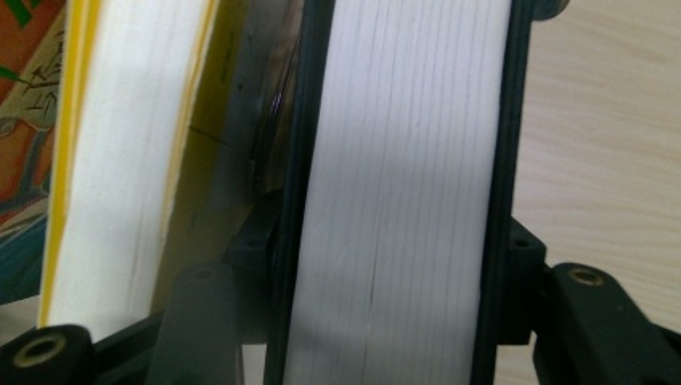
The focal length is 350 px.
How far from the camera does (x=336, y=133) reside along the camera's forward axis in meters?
0.066

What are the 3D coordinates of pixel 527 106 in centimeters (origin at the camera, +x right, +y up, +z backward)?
(14.5, 6.6, -26.8)

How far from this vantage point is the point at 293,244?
0.229 feet

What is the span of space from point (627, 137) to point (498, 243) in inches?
10.91

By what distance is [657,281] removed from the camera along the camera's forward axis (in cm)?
26.1

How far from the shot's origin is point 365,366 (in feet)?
0.214

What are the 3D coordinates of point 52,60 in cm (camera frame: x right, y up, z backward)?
(-8.3, 3.8, -10.0)

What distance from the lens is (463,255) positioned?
65mm

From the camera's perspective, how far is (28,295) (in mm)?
127

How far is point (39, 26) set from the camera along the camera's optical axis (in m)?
0.094

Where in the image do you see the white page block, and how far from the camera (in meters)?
(402, 193), 0.065 meters

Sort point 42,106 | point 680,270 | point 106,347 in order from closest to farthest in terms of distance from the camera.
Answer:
1. point 106,347
2. point 42,106
3. point 680,270

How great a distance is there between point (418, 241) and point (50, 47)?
0.114 meters

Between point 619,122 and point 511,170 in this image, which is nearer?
point 511,170

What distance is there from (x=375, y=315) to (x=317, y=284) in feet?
0.040

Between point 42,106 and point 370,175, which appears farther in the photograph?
point 42,106

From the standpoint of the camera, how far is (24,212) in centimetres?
11.5
